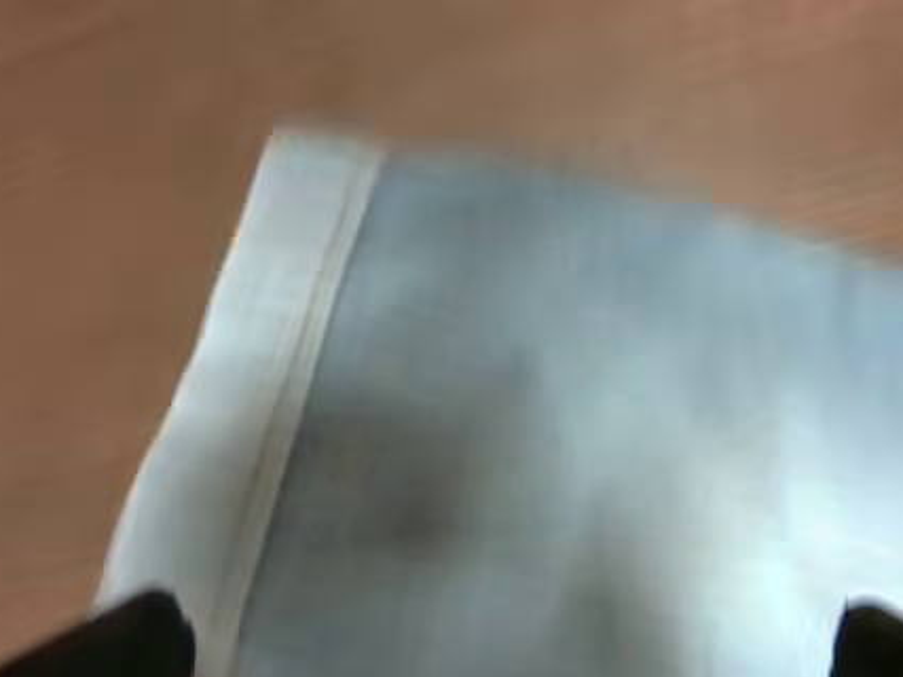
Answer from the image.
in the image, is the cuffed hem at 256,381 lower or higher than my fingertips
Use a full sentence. In the image, the cuffed hem at 256,381 appears higher than the fingertips.
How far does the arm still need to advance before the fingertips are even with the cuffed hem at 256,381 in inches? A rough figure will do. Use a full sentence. For the fingertips to be even with the cuffed hem at 256,381, the arm must advance 5 inches.
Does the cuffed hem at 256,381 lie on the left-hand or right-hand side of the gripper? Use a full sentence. Compared with the jaws, the cuffed hem at 256,381 is off to the left.
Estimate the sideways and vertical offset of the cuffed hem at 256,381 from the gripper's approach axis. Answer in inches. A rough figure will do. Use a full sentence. The alignment correction needed for the cuffed hem at 256,381 in the gripper's own frame is 3 inches left and 1 inch down.
